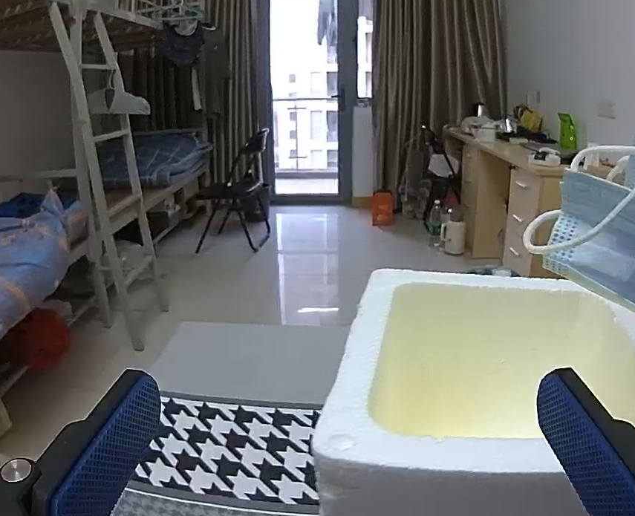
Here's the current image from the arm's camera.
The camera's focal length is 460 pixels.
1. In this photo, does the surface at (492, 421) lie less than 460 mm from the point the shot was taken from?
yep
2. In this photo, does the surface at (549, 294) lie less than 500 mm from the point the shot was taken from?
yep
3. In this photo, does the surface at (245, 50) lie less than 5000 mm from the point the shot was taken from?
yep
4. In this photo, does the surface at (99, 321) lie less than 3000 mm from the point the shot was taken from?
yep
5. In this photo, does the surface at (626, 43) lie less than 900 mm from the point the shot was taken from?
nope
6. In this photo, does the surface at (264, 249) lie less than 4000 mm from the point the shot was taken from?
yep
